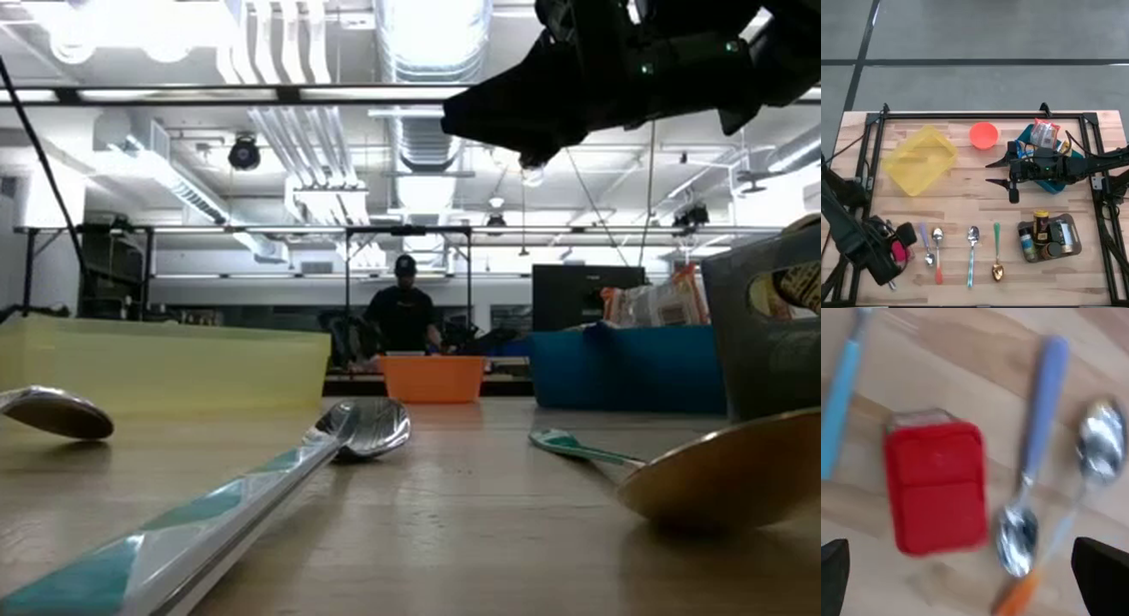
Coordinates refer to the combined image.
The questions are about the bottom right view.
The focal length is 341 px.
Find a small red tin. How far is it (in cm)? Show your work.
Position in the image: (936, 488)
Edges: (888, 487), (984, 481)
Size in pixels = sqrt((984 - 888)^2 + (487 - 481)^2) = 96 px
True size: about 4.7 cm
Distance = focal length * true size / size in pixels = 341 * 4.7 / 96 = 16.7 cm
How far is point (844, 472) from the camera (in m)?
0.239
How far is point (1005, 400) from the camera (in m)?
0.233
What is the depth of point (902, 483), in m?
0.160
